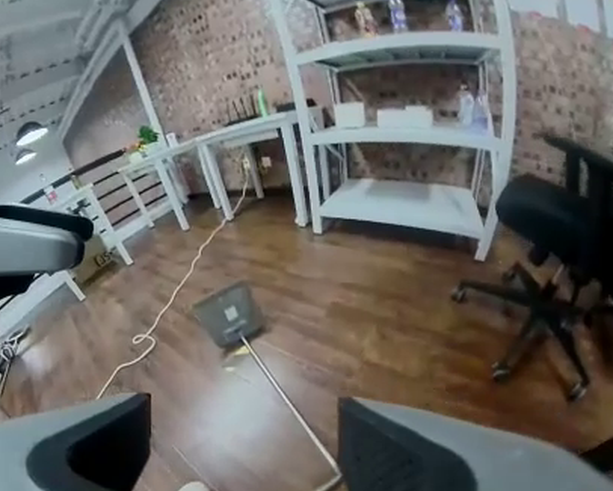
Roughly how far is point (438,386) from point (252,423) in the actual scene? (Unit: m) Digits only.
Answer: 0.612
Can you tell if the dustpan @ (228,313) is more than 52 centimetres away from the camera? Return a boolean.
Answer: True
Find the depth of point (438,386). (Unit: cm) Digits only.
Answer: 64.2
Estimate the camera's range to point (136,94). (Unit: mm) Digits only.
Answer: 2231
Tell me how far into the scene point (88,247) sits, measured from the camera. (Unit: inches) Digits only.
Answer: 58.2
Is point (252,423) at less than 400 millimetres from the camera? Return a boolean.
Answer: False
